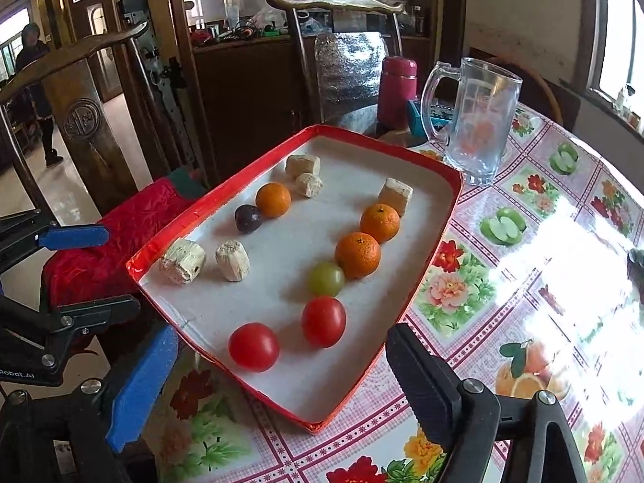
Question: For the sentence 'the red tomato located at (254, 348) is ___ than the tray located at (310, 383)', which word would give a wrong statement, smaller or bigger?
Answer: bigger

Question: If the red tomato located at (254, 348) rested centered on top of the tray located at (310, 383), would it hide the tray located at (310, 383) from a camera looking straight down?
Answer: no

